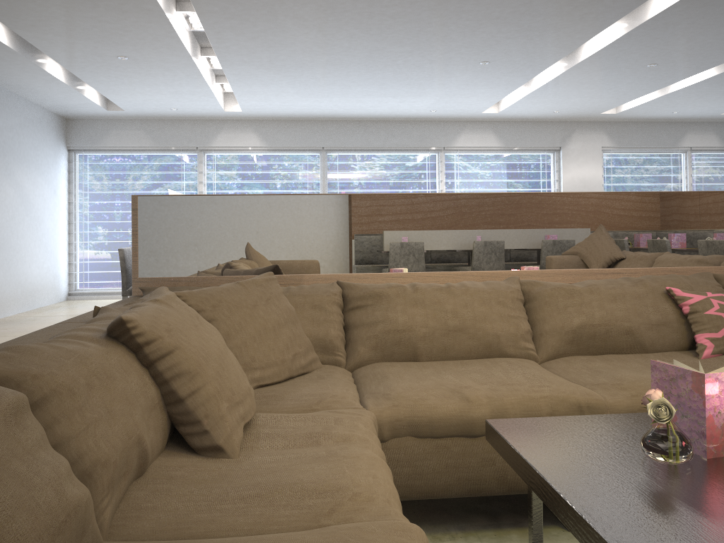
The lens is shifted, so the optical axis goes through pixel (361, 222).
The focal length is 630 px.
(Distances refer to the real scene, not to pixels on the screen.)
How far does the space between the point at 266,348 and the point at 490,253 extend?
1.10 m

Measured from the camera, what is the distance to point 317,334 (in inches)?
84.2

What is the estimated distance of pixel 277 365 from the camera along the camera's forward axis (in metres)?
1.86

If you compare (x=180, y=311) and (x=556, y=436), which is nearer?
(x=556, y=436)

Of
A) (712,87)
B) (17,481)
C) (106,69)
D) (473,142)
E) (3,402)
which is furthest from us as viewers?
(473,142)

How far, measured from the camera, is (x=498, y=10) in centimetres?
466

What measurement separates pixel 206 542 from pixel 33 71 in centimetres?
639

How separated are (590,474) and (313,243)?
1.56 m

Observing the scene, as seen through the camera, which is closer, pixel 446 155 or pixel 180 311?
pixel 180 311

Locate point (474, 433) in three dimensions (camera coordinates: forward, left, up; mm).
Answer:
(1672, -302, -566)

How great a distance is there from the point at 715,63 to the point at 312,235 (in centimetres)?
553

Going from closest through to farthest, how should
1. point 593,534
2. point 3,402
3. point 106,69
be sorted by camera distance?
point 3,402 → point 593,534 → point 106,69

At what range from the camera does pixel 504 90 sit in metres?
7.26

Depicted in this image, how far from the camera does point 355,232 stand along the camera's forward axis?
2514 millimetres

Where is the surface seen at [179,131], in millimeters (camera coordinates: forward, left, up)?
(8786, 2569, 1271)

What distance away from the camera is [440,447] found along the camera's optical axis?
65.6 inches

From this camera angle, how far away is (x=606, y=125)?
30.9ft

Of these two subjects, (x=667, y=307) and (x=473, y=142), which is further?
(x=473, y=142)

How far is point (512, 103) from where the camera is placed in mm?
8053

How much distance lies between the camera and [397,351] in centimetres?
215

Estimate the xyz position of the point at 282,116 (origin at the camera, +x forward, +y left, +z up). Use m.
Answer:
(8.66, 1.10, 1.47)

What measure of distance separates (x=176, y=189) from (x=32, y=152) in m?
1.95

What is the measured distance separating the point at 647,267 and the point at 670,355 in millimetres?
524
